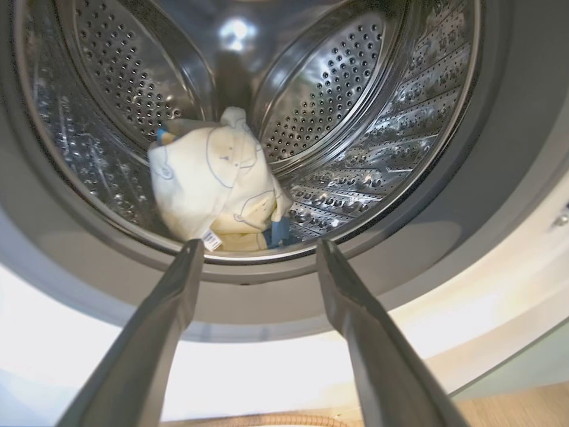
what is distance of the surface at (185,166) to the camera 11.1 inches
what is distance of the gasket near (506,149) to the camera 6.9 inches
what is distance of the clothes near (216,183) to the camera 11.6 inches
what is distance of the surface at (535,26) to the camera 5.4 inches
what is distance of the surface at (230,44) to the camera 14.9 inches
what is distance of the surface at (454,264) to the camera 8.6 inches
